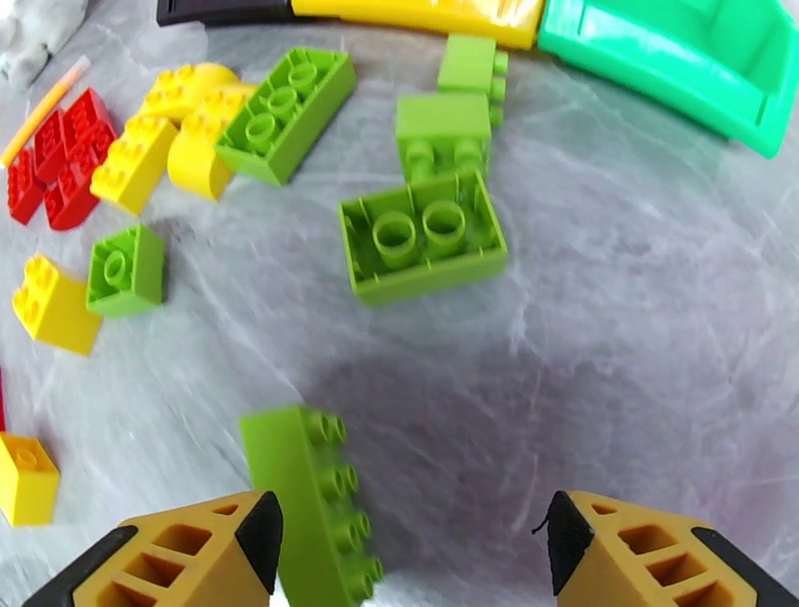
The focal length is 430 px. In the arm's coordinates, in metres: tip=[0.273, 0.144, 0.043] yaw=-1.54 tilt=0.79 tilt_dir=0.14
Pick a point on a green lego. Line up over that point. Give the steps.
Green lego: at (276, 129)
Where the gripper would land: (429, 494)
Error right in the image ≈ -0.057 m
Error up in the image ≈ 0.132 m
Image right, in the arm's axes = (cos(yaw), sin(yaw)) = (cos(-1.54), sin(-1.54)) = (0.031, -1.000)
Image up, in the arm's axes = (-sin(yaw), cos(yaw)) = (1.000, 0.031)
Move = error right × image right + error up × image up = -0.057 × (0.031, -1.000) + 0.132 × (1.000, 0.031) = (0.130, 0.061) m
Target = tip + move = (0.273, 0.144) + (0.130, 0.061) = (0.403, 0.205) m
Distance to move = √(0.130² + 0.061²) = 0.144 m
Lined up before the move (within 0.02 m)? 0.144 ≥ 0.02, so no
